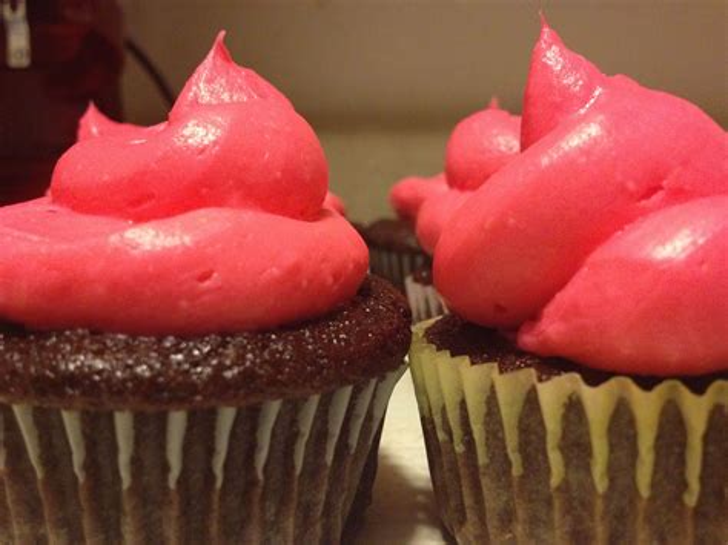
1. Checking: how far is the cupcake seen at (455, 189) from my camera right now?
roughly 36.2 cm
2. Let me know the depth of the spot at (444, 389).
roughly 27.0 cm
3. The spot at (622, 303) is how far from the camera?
roughly 24.8 cm
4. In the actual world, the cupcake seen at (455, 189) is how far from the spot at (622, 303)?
roughly 11.9 cm
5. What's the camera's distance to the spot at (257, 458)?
roughly 25.6 cm
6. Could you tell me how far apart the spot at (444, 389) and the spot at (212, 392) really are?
roughly 4.8 cm
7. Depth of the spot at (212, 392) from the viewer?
roughly 24.4 cm
